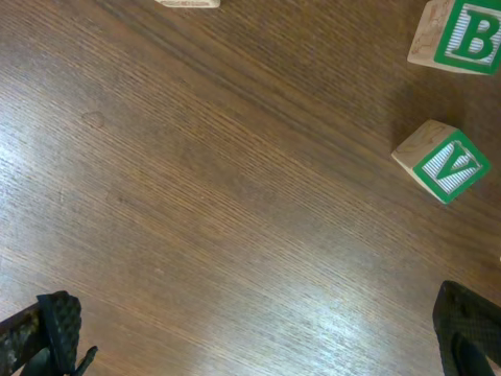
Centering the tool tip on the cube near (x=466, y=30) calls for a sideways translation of 10 cm to the right.
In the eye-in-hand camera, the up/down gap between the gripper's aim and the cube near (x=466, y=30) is 7 cm up.
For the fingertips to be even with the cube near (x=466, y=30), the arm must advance 10 cm.
